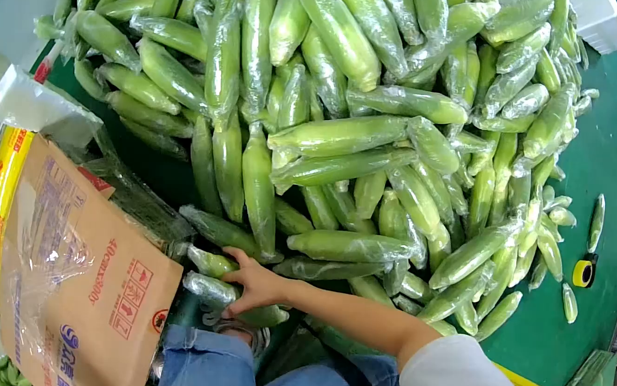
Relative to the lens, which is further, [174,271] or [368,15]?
[368,15]

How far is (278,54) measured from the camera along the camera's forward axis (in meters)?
0.419

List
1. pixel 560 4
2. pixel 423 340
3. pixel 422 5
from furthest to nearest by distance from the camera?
pixel 560 4 → pixel 422 5 → pixel 423 340

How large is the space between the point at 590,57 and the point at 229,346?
2.100m

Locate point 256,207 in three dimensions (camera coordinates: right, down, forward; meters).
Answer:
(-0.097, 0.026, 0.523)

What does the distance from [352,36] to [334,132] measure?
0.145m

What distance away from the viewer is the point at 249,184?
0.523m

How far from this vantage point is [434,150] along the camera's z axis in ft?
1.404

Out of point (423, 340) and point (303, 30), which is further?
point (303, 30)

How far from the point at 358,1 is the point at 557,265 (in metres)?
0.942

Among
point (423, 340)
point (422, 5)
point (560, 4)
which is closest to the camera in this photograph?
point (423, 340)

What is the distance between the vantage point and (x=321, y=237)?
1.743ft

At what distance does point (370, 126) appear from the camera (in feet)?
1.379

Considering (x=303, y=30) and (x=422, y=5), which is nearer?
(x=422, y=5)

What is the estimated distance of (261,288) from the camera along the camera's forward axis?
0.432m

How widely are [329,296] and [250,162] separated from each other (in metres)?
0.279

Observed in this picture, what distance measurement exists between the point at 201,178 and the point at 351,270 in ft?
1.130

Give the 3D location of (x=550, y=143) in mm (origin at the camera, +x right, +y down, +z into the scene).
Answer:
(529, -111, 464)

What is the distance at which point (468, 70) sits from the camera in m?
0.448

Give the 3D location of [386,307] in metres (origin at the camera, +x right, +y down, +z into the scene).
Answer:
(0.092, 0.144, 0.330)

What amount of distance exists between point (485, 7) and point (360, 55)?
0.243 m

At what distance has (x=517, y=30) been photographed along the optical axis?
379mm

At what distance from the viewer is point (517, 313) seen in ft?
2.461
